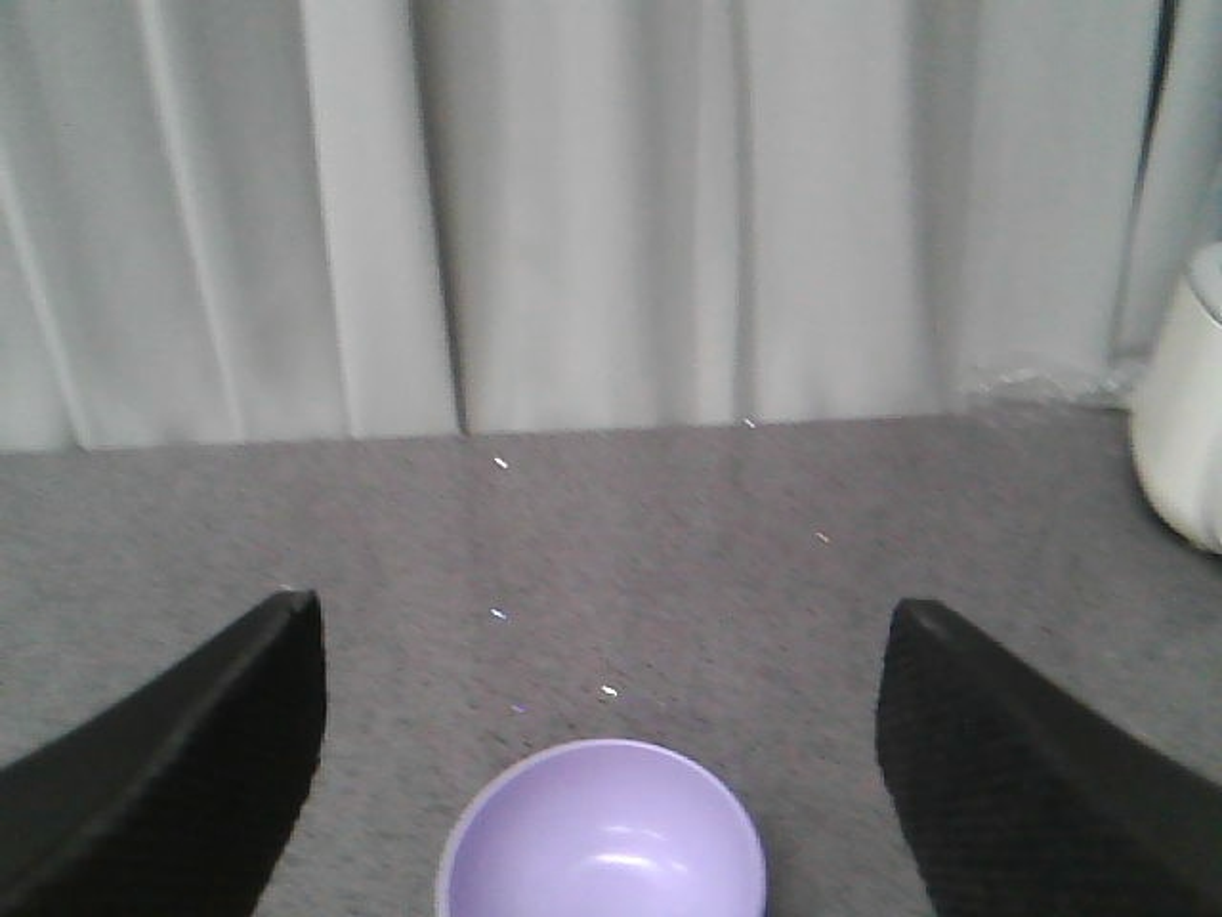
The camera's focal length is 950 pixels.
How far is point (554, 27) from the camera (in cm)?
68.3
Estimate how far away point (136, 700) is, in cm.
8.9
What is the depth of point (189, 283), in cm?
76.8
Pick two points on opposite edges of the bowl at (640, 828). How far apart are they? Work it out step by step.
Real size ~ 12.9 cm
Edges: (453, 828), (755, 828)
Size in pixels = 755 - 453 = 302 px
